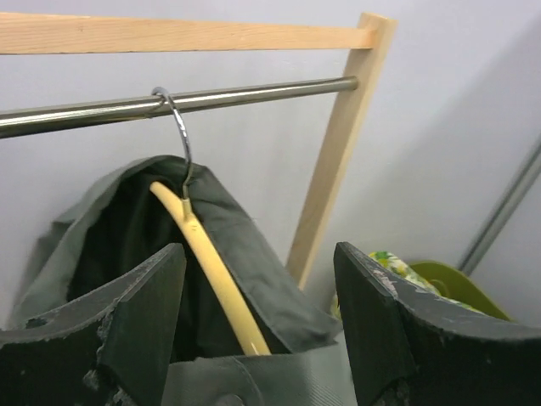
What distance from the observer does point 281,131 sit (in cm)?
45.8

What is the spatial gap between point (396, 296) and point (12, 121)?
14.5cm

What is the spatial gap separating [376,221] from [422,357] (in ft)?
1.941

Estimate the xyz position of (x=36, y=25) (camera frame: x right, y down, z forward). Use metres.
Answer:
(-0.082, -0.062, 0.125)

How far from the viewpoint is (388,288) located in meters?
0.095

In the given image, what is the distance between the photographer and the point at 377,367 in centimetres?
9.4

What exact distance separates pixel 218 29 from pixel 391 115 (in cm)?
39.3

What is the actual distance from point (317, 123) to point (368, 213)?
0.216m

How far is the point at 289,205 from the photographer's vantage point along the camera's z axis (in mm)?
533

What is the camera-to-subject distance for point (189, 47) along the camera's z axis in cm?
16.5

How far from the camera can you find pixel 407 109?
1.711ft

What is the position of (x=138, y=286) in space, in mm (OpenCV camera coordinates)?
(-35, 22, 95)

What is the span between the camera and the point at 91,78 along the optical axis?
340 millimetres

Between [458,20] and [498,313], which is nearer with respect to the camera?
[458,20]

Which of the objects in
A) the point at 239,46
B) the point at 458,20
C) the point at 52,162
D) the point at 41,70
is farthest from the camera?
the point at 458,20

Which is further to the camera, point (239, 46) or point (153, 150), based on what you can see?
point (153, 150)

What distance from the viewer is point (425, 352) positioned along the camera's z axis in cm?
6.7

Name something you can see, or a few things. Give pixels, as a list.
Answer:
- yellow hanger [208, 262]
